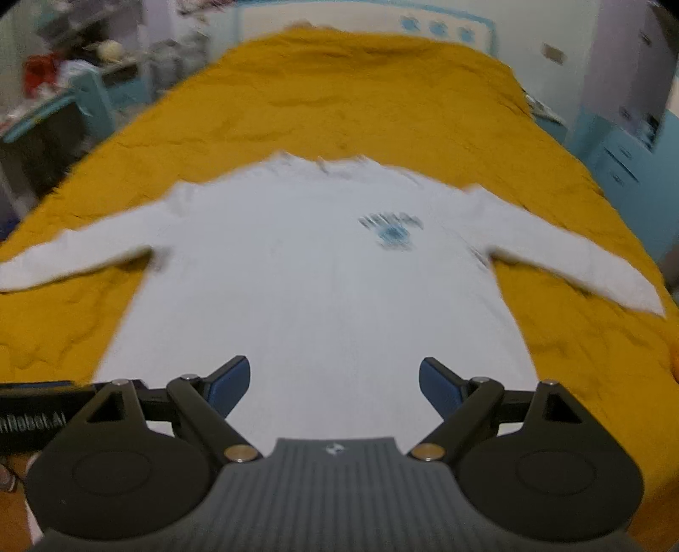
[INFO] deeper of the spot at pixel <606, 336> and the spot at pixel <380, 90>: the spot at pixel <380, 90>
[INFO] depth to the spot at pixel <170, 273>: 40.2 cm
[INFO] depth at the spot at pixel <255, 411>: 27.4 cm
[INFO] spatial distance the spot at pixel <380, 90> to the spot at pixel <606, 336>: 109.8 cm
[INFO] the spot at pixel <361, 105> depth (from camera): 91.9 cm
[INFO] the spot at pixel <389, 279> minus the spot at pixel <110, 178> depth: -21.7 cm
